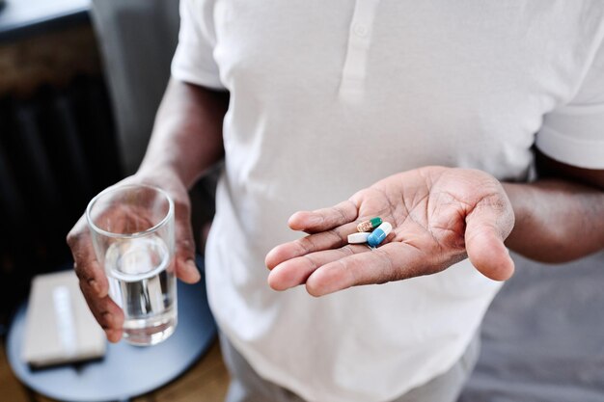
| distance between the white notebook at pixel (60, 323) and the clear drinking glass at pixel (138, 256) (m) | 0.48 |
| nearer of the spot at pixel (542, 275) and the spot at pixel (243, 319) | spot at pixel (243, 319) |
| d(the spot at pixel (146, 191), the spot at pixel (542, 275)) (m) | 0.65 |
